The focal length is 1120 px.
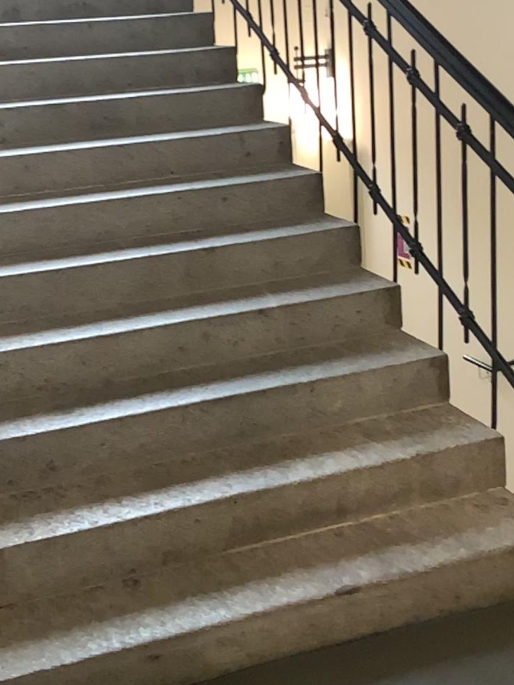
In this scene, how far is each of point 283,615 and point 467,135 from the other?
1.48 m

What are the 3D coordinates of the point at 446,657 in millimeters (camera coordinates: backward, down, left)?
(-2707, 729, -443)

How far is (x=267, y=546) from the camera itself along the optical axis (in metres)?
2.96

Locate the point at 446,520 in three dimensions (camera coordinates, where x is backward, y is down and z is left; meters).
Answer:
(-3.10, 0.48, -0.51)

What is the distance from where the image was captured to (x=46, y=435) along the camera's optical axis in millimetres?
3112

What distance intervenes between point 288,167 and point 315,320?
36.1 inches

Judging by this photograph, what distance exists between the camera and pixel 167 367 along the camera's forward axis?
11.0ft

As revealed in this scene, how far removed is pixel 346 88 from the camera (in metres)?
3.99

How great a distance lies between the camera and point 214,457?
312 centimetres

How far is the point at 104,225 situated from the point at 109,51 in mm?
1219

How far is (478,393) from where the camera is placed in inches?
136

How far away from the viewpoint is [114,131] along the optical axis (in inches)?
169

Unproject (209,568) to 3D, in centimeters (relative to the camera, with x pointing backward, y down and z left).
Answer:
(-288, 56, 12)

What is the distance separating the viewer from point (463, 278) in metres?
3.43

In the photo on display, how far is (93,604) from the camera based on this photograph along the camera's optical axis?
9.00ft
